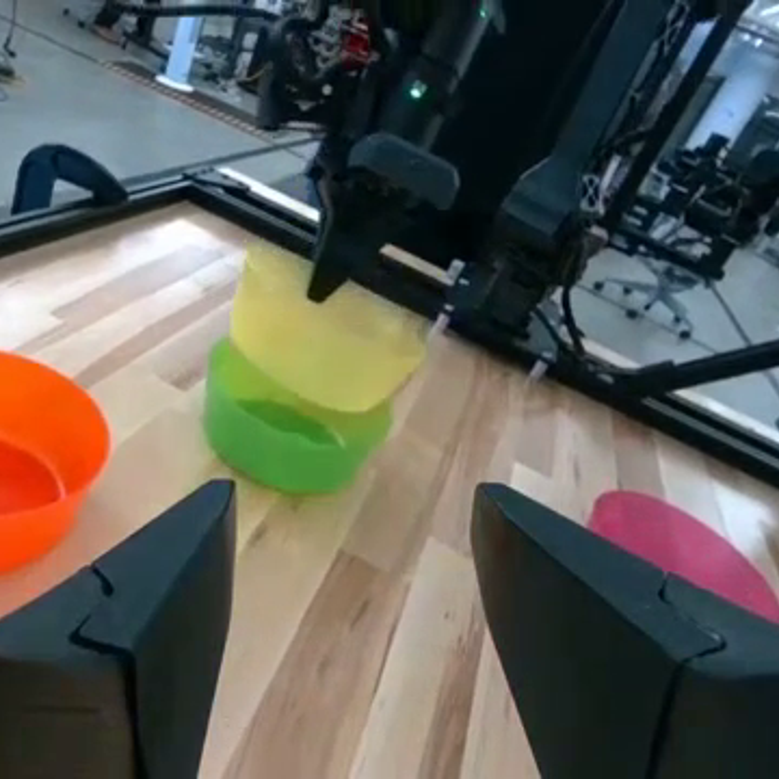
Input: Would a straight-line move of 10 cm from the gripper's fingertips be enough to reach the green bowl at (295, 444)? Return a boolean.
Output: False
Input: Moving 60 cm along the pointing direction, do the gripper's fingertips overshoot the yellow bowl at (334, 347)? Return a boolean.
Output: True
